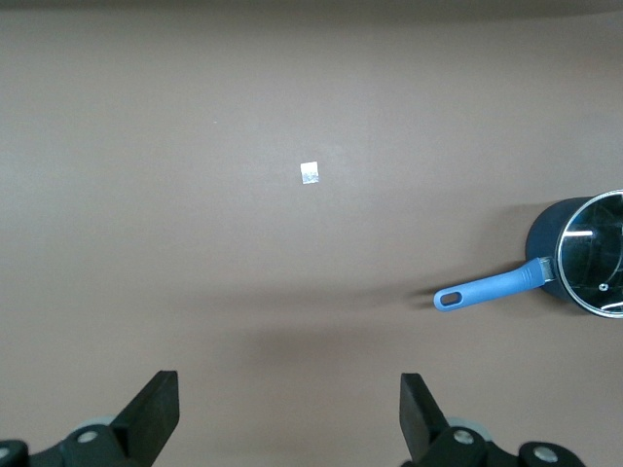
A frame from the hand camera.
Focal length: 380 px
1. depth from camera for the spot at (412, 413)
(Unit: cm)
13.1 cm
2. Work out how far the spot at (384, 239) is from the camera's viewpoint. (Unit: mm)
573 mm
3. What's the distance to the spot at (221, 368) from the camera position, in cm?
58.6 cm
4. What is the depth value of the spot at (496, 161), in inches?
22.3 in
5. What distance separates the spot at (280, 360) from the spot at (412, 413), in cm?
48.0 cm
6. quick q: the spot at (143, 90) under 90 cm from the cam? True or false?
true
